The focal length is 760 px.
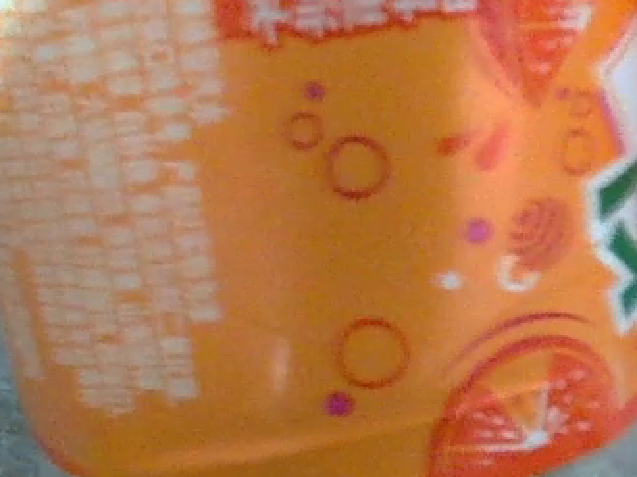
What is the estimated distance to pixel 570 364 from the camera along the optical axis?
1.84 inches

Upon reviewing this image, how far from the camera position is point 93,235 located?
0.05 m

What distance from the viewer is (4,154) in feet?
0.15

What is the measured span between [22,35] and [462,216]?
0.03 m

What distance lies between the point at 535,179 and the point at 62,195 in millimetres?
28

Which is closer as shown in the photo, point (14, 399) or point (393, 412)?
point (393, 412)

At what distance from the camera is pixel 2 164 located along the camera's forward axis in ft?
0.16

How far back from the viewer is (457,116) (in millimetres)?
42

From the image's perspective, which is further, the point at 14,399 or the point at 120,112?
the point at 14,399

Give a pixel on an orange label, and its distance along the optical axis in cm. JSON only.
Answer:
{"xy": [305, 185], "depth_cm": 4.2}

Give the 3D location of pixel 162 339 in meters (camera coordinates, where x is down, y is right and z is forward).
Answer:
(0.006, -0.010, 0.046)

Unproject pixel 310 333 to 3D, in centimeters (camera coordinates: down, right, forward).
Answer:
(0.6, 0.0, 4.4)

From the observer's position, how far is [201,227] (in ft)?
0.14

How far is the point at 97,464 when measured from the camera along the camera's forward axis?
0.05 meters

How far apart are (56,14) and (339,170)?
0.060 feet

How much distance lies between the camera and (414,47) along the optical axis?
0.04 meters

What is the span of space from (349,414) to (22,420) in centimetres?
6.2
